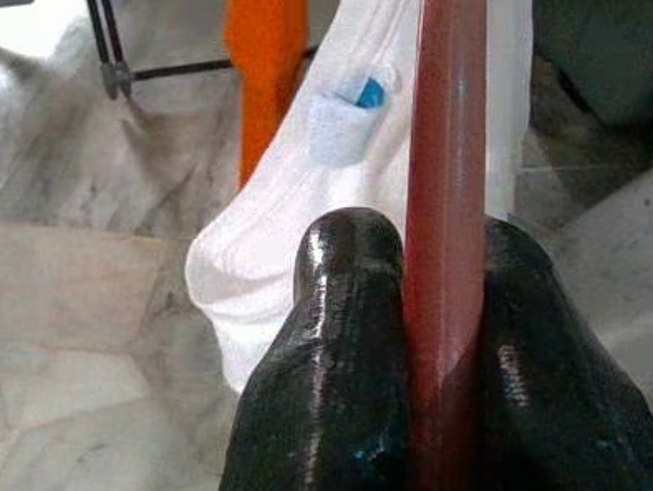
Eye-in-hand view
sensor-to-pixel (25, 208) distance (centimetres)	109.4
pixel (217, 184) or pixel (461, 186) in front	pixel (461, 186)
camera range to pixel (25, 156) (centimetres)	117.2
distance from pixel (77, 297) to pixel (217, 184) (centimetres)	28.5
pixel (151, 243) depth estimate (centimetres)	104.8
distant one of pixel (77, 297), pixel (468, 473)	pixel (77, 297)
